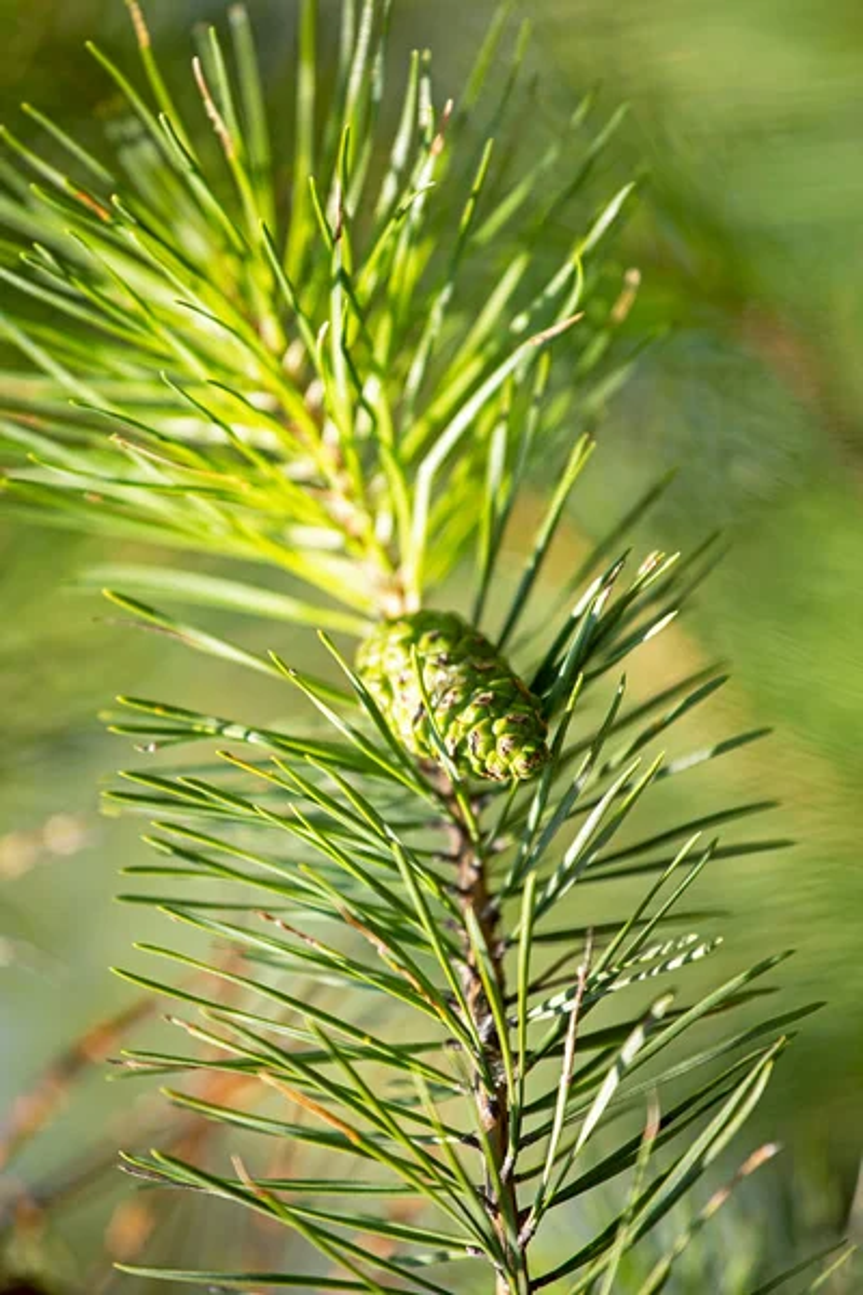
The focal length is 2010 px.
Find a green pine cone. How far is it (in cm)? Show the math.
Position in the image: (454, 696)
Edges: (374, 629), (540, 767)
Apparent span = √((540 - 374)² + (767 - 629)²) = 216 px
True span ≈ 3.2 cm
Distance from the camera = focal length · true span / apparent span = 2010 · 3.2 / 216 = 29.8 cm
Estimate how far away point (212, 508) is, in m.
0.331
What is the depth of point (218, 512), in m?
0.332
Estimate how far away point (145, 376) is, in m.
0.345
